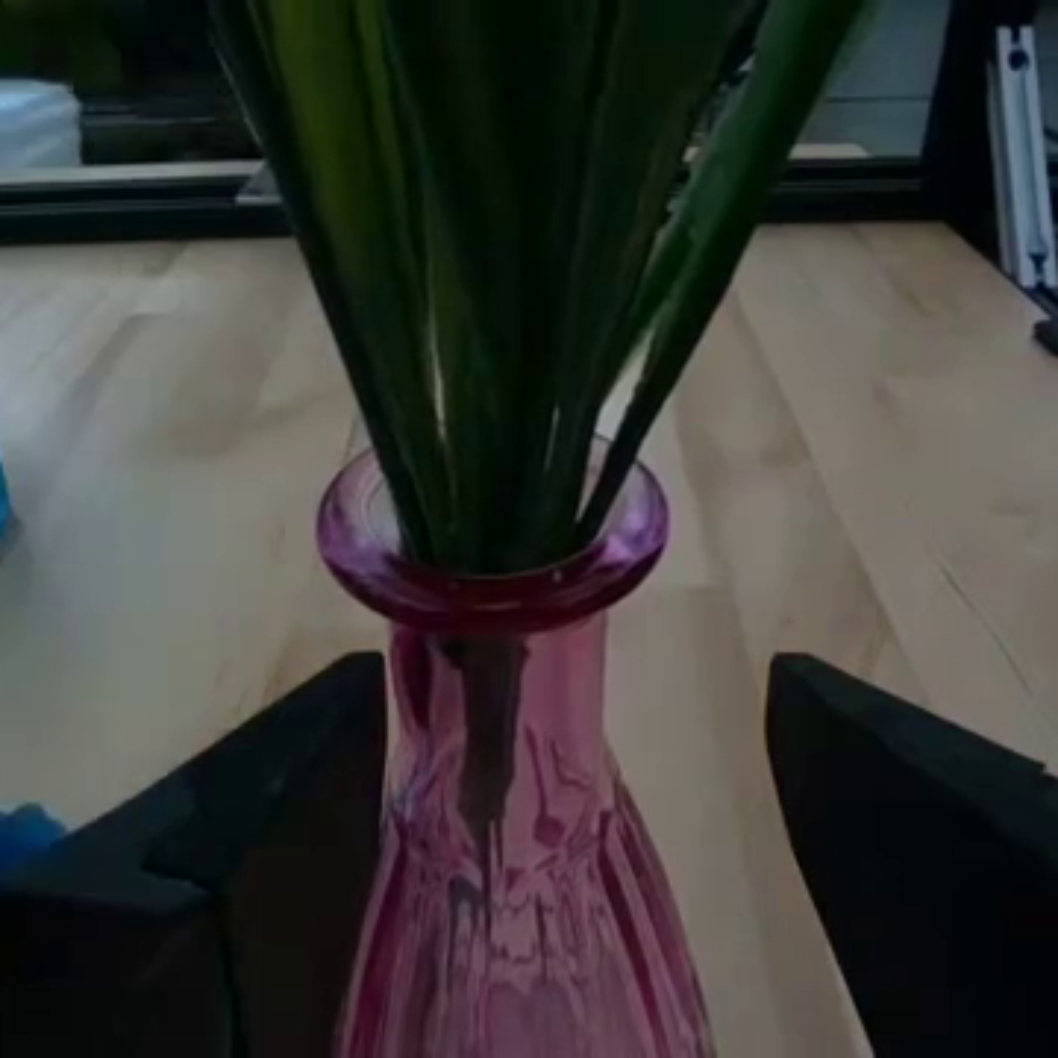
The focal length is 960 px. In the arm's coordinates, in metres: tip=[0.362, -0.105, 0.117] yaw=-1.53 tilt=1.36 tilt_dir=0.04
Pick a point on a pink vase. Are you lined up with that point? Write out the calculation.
Pink vase: at (498, 794)
Spot straight below the gripper: (590, 703)
Gap right in the image ≈ -0.011 m
Gap up in the image ≈ -0.006 m
Image right, in the arm's axes = (cos(yaw), sin(yaw)) = (cos(-1.53), sin(-1.53)) = (0.041, -0.999)
Image up, in the arm's axes = (-sin(yaw), cos(yaw)) = (0.999, 0.041)
Move = gap right · image right + gap up · image up = -0.011 · (0.041, -0.999) + (-0.006) · (0.999, 0.041) = (-0.006, 0.011) m
New position = tip + move = (0.362, -0.105) + (-0.006, 0.011) = (0.356, -0.094) m
Length of the move = √((-0.006)² + 0.011²) = 0.013 m
Lined up (within 0.02 m)? 0.013 < 0.02, so yes
